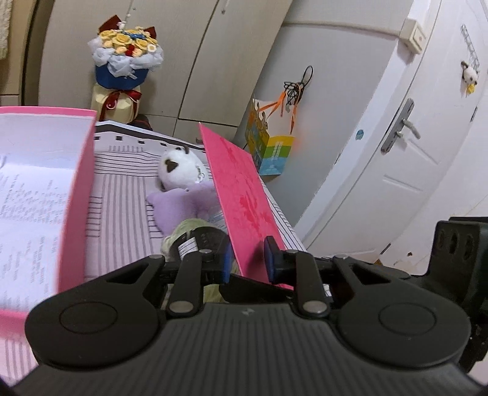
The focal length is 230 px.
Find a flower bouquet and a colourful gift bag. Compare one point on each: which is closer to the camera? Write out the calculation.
Flower bouquet: at (124, 55), depth: about 51.9 cm
Colourful gift bag: at (268, 135), depth: about 74.5 cm
Comparison: 51.9 < 74.5
Closer: flower bouquet
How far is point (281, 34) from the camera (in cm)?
97.0
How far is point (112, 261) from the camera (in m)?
0.23
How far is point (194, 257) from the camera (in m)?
0.10
